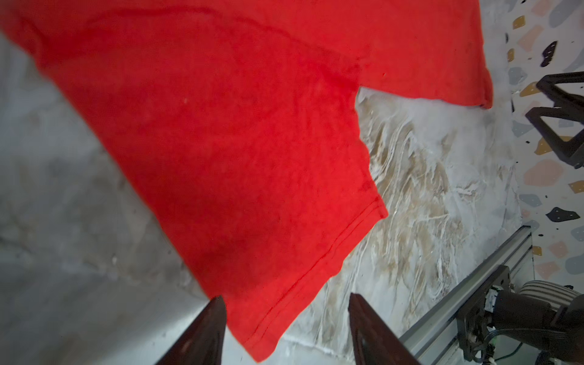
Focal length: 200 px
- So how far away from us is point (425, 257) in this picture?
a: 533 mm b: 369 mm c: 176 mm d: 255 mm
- d: 255 mm
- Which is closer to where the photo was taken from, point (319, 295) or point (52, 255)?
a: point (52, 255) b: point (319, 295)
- a: point (52, 255)
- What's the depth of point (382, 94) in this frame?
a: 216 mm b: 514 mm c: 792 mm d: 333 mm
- a: 216 mm
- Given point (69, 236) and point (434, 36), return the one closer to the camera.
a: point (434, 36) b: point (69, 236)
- b: point (69, 236)
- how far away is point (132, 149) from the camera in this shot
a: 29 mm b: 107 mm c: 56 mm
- b: 107 mm
